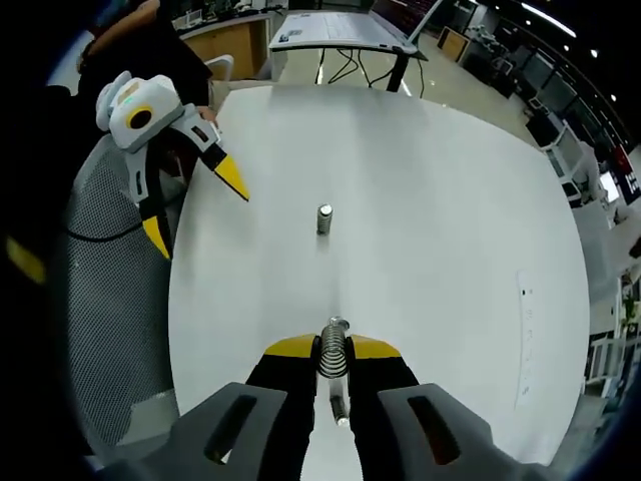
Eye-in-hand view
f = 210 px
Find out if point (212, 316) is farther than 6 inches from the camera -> Yep.
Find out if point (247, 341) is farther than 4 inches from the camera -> Yep.
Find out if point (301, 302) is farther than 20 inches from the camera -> Nope.
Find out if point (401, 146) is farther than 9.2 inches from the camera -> Yep.
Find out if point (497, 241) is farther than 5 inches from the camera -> Yep.
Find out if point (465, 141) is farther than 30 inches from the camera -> Nope.
